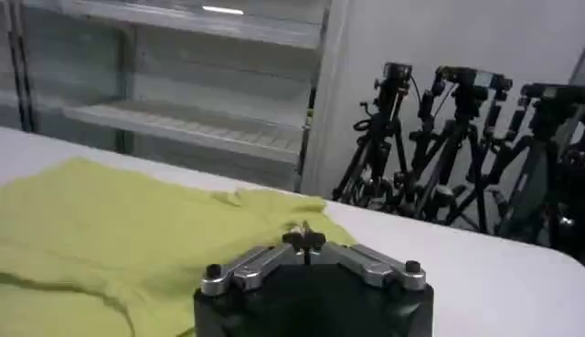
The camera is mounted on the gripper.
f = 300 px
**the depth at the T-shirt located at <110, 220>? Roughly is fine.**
0.38 metres

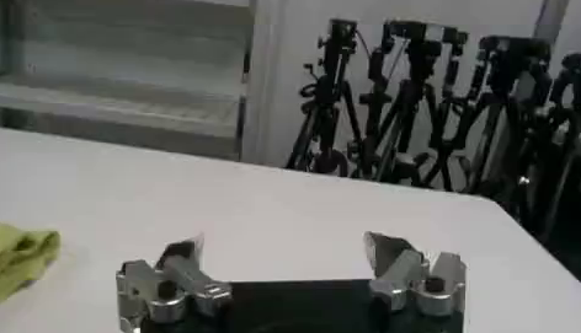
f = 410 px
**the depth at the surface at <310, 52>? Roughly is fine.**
1.63 metres

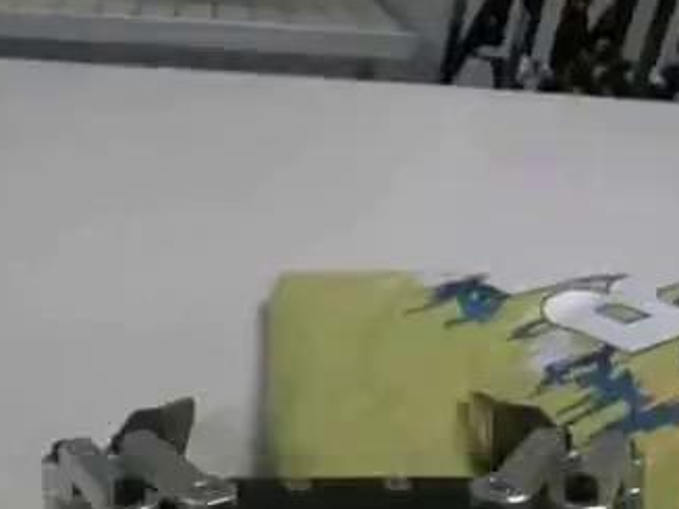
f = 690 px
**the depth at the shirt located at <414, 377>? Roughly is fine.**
0.26 metres

